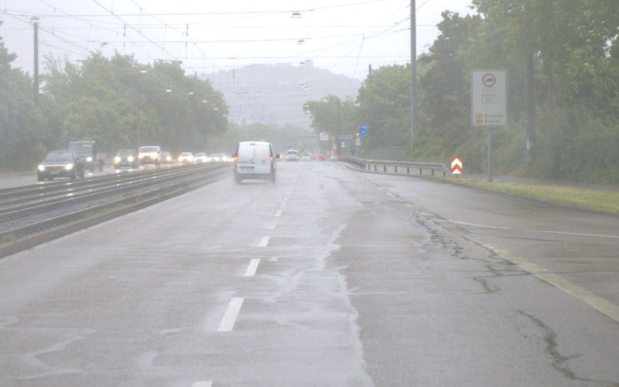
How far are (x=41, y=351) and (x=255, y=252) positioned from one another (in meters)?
11.5

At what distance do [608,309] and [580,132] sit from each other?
2428 inches

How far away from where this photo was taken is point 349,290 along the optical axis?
1762 cm

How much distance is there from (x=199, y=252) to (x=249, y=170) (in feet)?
153

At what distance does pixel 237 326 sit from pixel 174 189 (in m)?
34.1

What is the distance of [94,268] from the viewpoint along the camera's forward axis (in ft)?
66.0

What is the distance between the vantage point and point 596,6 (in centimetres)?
5416

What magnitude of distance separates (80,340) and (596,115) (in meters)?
65.7

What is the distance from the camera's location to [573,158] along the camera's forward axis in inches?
3025

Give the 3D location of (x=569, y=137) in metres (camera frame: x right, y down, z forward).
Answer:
(11.93, -2.53, 77.12)

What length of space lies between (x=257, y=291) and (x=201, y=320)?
9.58ft

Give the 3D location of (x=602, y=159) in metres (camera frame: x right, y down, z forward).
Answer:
(12.64, -1.45, 72.56)

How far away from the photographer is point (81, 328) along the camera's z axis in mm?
13948

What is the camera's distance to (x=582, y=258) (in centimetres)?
2267

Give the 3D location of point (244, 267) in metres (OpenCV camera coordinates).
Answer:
(-0.78, 0.89, 20.55)

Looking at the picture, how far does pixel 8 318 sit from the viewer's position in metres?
14.7

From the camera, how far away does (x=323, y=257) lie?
74.2 ft

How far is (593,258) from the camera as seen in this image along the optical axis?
2263 centimetres
